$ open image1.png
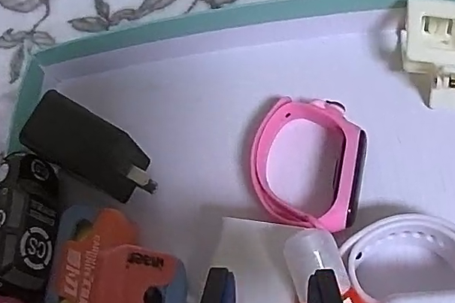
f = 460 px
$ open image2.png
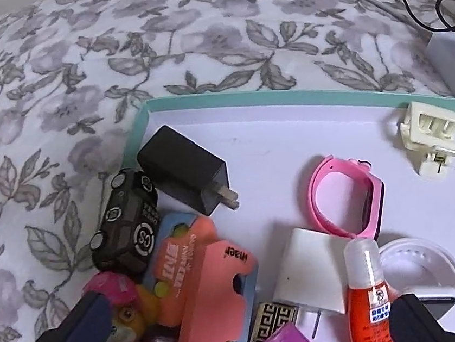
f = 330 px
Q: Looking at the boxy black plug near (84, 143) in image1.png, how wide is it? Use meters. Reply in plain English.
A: The boxy black plug near (84, 143) in image1.png is roughly 0.029 m across.
